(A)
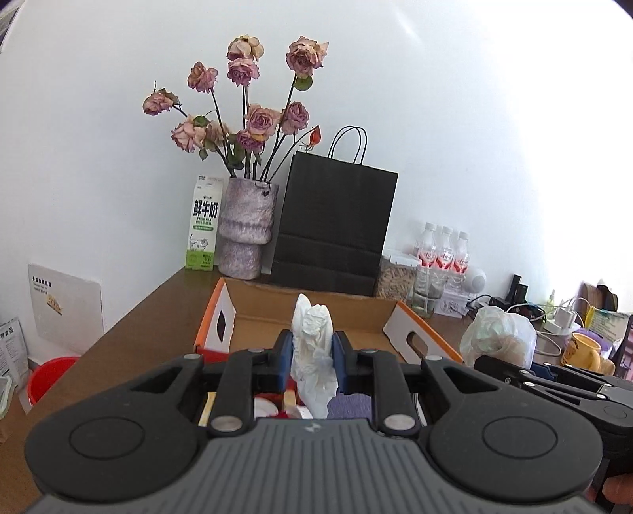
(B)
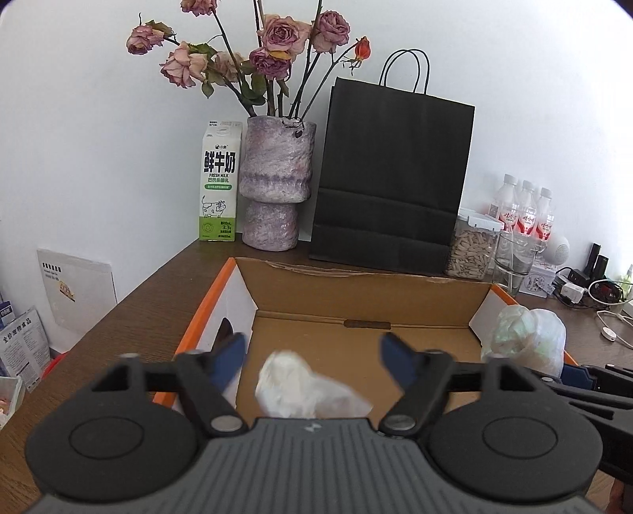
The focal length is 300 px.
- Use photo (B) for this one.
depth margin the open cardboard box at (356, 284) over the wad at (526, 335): 189 millimeters.
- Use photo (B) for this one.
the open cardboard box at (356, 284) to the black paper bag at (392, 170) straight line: 249 millimeters.
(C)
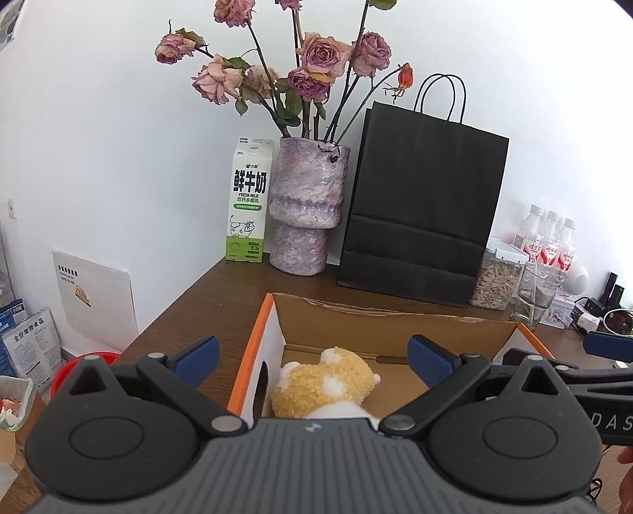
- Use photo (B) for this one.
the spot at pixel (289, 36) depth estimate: 320 millimeters.
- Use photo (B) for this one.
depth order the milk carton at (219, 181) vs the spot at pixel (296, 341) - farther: The milk carton at (219, 181).
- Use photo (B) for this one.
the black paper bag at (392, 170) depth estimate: 476 millimeters.
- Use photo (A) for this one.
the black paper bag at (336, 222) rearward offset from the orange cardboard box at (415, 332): 230 millimeters.
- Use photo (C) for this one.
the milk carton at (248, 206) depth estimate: 526 millimeters.
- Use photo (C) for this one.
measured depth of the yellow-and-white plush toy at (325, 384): 214 millimeters.
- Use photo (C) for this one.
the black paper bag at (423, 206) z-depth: 472 millimeters.
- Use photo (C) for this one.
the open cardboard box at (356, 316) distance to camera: 322 millimeters.
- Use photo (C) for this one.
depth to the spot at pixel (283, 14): 462 millimeters.
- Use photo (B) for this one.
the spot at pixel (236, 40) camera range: 485 millimeters.
